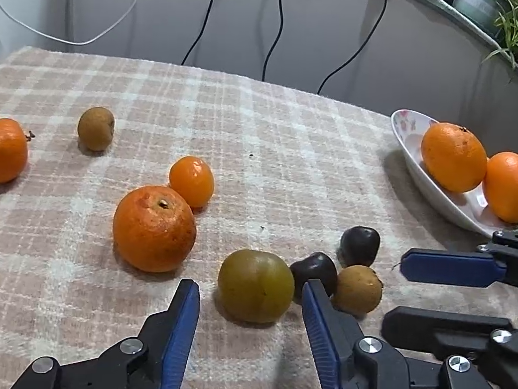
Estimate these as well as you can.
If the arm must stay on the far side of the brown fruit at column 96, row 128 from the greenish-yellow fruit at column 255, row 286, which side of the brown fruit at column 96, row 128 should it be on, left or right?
left
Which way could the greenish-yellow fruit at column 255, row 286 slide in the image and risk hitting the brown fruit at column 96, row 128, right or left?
left
